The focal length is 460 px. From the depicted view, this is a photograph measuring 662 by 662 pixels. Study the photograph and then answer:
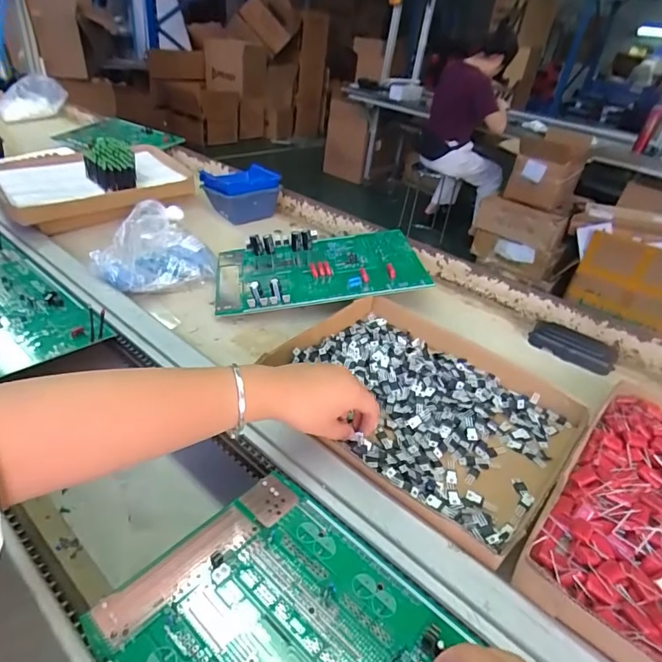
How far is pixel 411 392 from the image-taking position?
0.510 metres

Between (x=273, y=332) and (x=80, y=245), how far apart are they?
1.608ft

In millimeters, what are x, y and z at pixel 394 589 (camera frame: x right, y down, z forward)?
(49, 199, 351)

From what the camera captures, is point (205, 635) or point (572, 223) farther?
point (572, 223)

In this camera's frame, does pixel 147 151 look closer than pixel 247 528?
No

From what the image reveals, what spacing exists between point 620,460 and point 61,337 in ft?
2.136

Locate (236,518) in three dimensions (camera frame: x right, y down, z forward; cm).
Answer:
(-8.0, 15.9, 38.6)

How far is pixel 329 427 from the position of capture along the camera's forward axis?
413 millimetres

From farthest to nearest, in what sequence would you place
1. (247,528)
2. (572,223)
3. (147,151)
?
(572,223) > (147,151) > (247,528)

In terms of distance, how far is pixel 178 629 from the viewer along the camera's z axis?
311 millimetres

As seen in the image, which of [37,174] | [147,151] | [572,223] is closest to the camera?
[37,174]

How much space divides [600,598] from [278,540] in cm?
24.6

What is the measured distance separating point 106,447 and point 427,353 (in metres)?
0.399

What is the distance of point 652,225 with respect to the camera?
88.88 inches

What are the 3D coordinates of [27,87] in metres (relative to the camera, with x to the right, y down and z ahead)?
(-1.082, -0.868, 1.627)

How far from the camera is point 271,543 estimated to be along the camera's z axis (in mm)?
369

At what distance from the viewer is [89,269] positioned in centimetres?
68.4

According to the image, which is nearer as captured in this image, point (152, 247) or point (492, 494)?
point (492, 494)

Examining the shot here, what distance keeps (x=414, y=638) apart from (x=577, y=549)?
0.156 m

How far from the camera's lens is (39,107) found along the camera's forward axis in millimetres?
1564

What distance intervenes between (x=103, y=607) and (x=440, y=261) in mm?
639

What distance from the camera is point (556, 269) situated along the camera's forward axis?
2586 mm

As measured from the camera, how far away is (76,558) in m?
0.444
